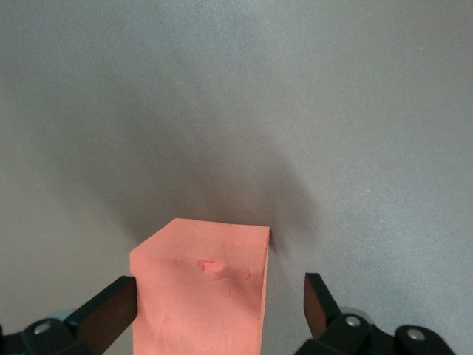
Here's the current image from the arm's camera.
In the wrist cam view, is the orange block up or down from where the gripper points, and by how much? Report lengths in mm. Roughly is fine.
23mm up.

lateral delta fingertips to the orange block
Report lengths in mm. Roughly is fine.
7mm left.

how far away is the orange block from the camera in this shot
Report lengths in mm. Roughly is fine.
131mm.

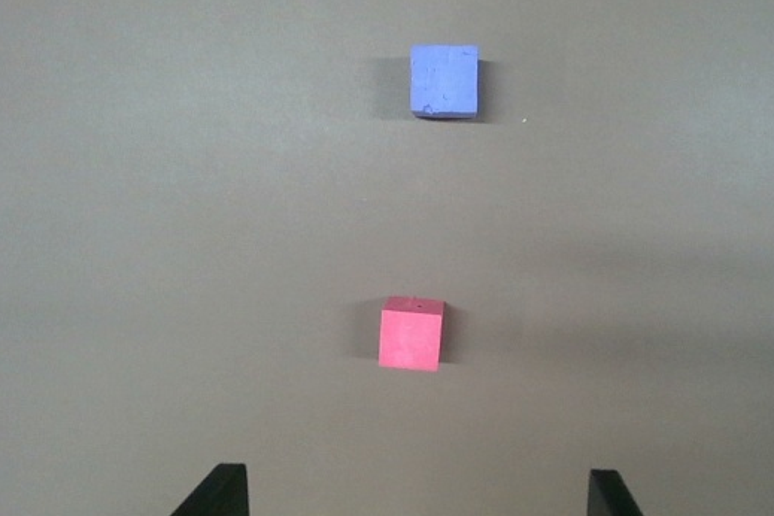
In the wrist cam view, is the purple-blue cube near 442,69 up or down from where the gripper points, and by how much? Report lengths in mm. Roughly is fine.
224mm up.

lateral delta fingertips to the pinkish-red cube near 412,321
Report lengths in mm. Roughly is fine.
33mm left.

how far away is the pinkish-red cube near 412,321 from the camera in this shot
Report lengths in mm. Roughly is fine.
571mm.

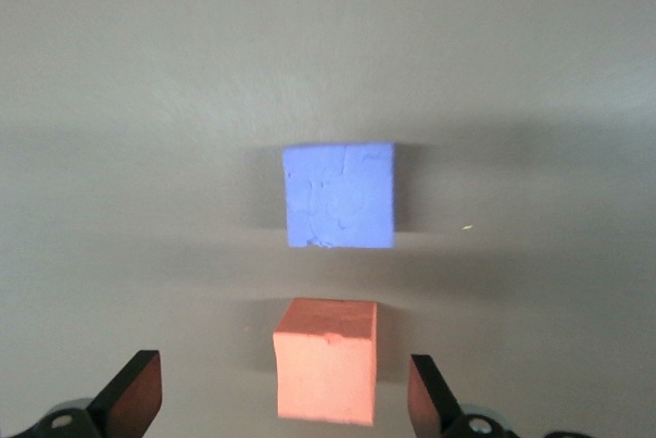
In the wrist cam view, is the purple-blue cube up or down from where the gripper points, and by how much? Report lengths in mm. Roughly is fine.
75mm up.

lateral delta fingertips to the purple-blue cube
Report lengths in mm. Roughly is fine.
25mm right.

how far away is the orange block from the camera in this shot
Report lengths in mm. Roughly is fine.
260mm.

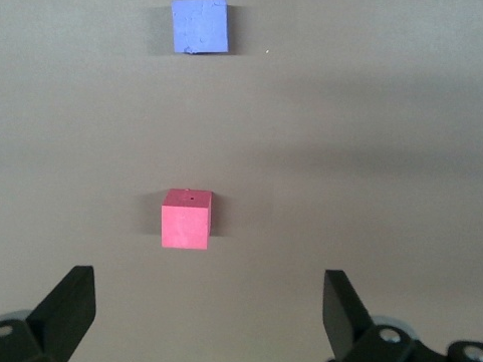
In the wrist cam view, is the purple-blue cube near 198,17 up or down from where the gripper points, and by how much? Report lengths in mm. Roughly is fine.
181mm up.

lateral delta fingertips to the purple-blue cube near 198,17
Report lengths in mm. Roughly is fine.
31mm left.

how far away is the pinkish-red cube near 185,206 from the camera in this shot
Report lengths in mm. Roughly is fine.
500mm.

